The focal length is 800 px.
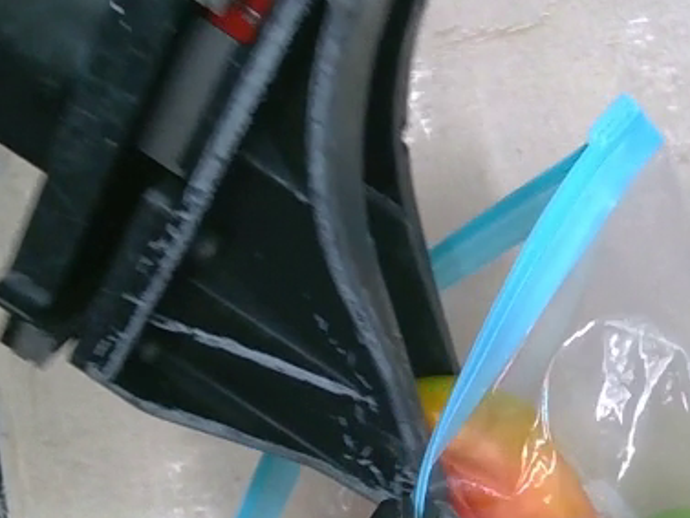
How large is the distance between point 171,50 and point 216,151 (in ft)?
0.056

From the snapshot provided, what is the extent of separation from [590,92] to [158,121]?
189 millimetres

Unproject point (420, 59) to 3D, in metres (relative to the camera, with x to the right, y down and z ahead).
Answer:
(0.028, -0.072, 0.291)

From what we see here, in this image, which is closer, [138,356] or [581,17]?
[138,356]

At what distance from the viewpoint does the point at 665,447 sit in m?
0.254

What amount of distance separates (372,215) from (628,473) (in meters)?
0.139

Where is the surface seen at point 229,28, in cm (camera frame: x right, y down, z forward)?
(-1.8, -3.6, 13.0)

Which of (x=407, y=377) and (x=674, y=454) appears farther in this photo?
(x=674, y=454)

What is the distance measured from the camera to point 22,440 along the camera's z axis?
281 mm

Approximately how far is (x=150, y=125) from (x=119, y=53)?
1.3 centimetres

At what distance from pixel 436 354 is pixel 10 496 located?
0.553ft

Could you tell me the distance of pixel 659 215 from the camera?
0.270m

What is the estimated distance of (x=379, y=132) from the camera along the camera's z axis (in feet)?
0.578

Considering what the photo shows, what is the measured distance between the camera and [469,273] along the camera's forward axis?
26.8cm

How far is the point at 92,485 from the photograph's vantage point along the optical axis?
0.904 ft

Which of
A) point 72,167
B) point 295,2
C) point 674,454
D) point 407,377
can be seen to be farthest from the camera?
point 674,454

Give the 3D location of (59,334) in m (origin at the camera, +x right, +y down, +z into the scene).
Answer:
(-0.055, 0.015, 0.160)

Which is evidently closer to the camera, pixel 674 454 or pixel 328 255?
pixel 328 255

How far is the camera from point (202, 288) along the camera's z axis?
0.533ft

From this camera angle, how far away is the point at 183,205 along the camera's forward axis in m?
0.145

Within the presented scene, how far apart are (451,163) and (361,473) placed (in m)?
0.136

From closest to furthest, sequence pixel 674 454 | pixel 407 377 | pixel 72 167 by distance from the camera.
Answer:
pixel 72 167 → pixel 407 377 → pixel 674 454

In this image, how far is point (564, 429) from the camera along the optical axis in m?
0.259
